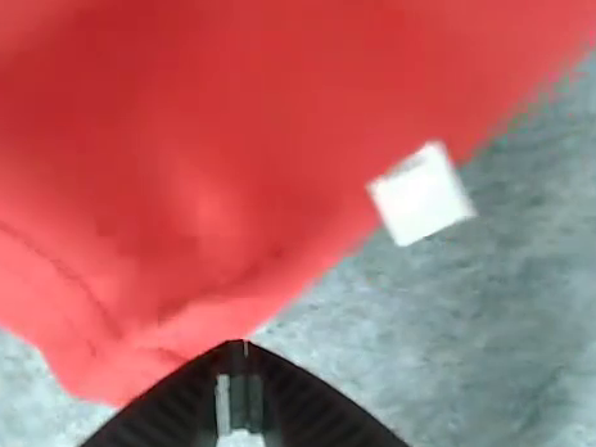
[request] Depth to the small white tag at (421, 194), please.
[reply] I'd estimate 13.9 cm.
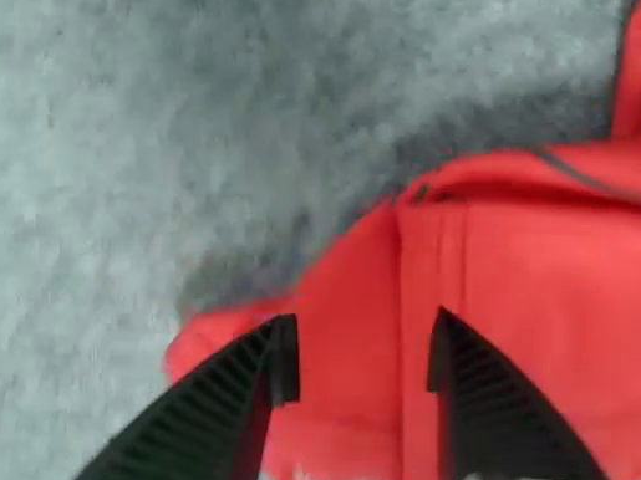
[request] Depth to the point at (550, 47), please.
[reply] I'd estimate 16.3 cm.
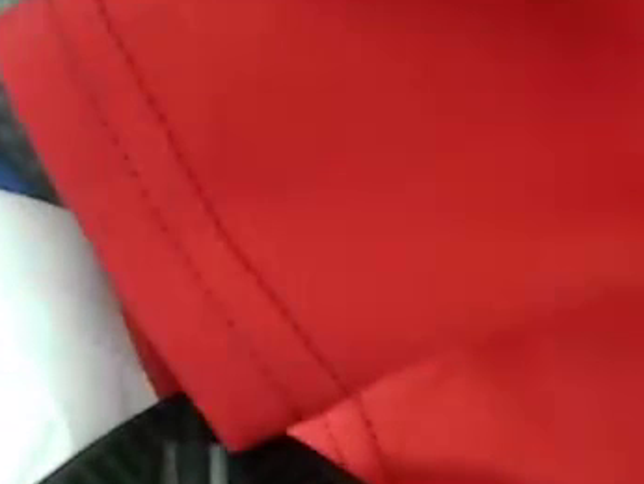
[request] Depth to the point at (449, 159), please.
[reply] I'd estimate 11.7 cm.
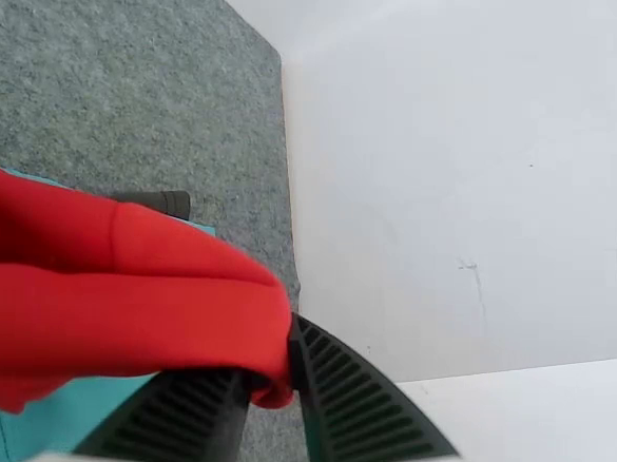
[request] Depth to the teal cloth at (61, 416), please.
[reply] I'd estimate 22.2 cm.
